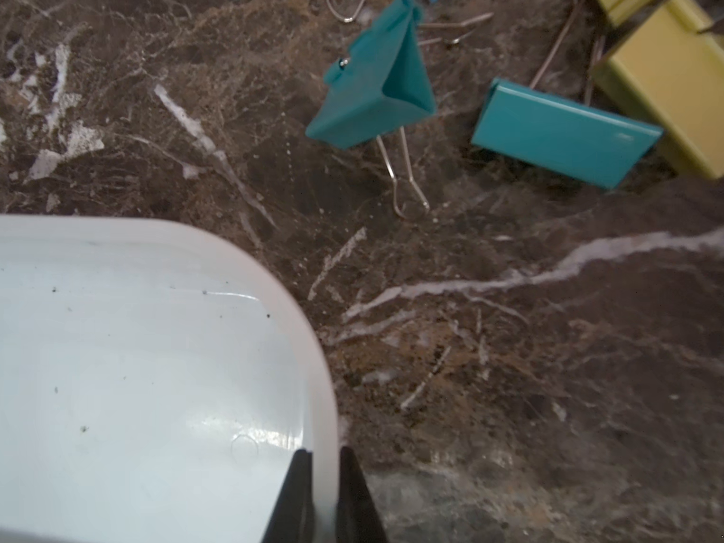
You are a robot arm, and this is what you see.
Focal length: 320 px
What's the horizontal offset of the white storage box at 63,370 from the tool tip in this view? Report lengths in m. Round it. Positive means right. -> -0.12
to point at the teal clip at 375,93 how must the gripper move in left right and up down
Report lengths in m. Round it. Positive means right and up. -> 0.02, 0.09
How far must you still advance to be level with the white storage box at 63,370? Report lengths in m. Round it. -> 0.05
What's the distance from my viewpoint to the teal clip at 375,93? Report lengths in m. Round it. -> 0.09
